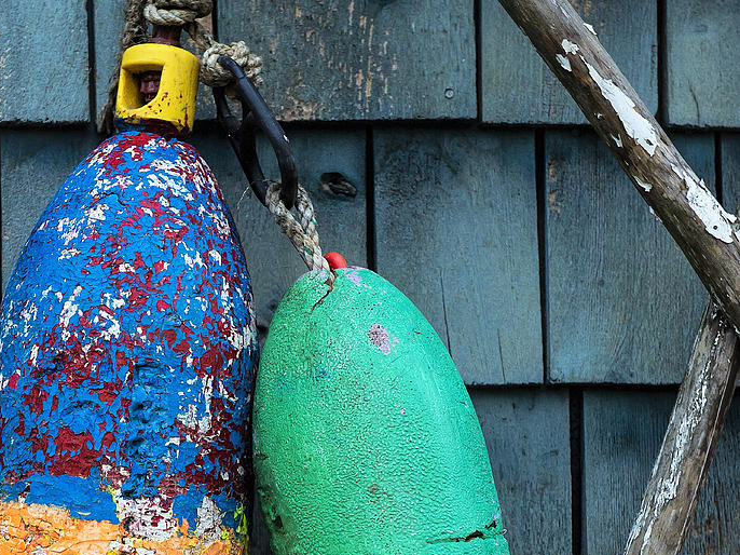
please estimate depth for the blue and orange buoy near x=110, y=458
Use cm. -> 83.1
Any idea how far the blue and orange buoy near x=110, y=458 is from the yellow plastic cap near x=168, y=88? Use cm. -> 20.6
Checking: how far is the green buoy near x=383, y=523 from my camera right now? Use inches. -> 32.4
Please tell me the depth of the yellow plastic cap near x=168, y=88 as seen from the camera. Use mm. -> 883
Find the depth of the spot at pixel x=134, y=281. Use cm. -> 83.9
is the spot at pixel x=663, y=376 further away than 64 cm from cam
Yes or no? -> yes
